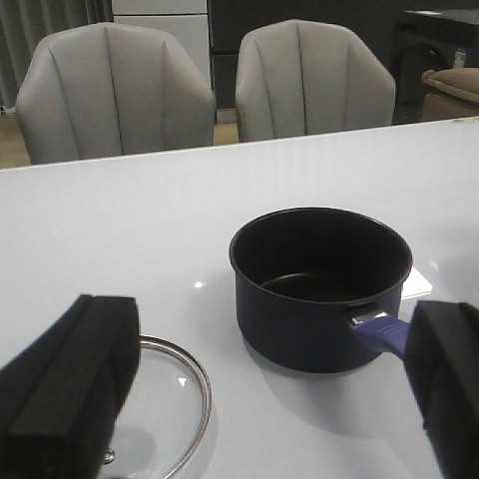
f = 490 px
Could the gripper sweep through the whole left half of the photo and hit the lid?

yes

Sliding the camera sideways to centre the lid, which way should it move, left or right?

left

